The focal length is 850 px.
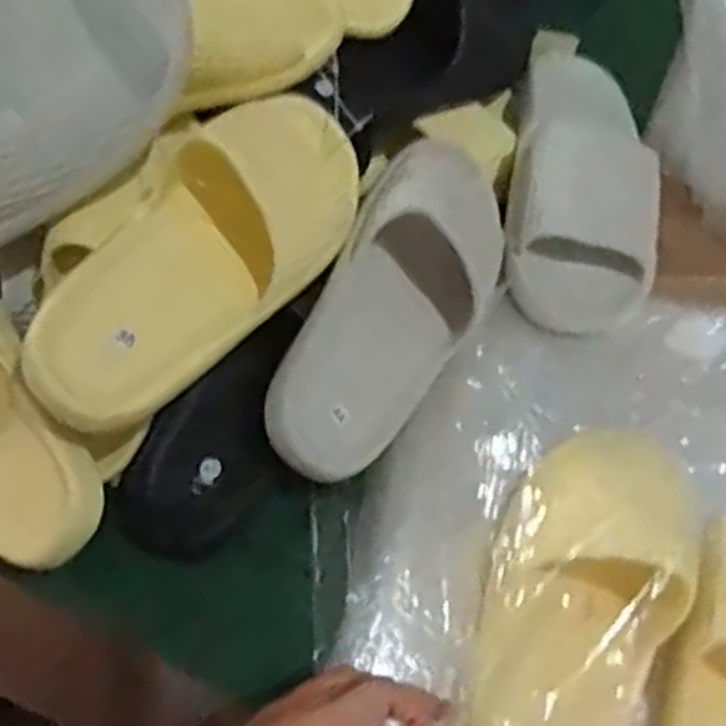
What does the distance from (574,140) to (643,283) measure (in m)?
0.110

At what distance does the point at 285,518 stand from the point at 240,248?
0.580 ft

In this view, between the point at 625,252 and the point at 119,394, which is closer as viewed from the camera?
the point at 119,394

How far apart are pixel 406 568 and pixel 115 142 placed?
29.1 centimetres

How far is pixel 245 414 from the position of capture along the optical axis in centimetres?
54.9

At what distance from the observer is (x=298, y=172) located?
0.515 meters

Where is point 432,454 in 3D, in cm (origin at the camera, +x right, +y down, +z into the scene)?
(4.2, 5.6, 51.9)

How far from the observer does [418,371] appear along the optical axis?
54.0 centimetres

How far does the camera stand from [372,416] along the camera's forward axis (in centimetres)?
51.8

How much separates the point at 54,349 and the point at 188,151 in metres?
0.132

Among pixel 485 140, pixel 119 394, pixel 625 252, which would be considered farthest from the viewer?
pixel 485 140

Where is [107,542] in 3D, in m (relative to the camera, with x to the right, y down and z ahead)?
(-0.164, 0.115, 0.528)

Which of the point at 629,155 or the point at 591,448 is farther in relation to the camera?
the point at 629,155

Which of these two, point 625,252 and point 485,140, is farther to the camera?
point 485,140

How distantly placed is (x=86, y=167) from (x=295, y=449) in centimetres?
19.6

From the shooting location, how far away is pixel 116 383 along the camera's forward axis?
0.451 meters

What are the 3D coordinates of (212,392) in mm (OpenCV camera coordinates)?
(-98, 19, 548)

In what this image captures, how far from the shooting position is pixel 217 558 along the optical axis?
532 mm

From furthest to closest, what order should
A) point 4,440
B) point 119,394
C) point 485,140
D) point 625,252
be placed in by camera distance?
point 485,140 → point 625,252 → point 4,440 → point 119,394

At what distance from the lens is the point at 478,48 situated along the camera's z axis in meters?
0.772

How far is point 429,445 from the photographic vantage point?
0.522 m

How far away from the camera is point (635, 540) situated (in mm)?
495

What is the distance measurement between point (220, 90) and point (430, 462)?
261mm
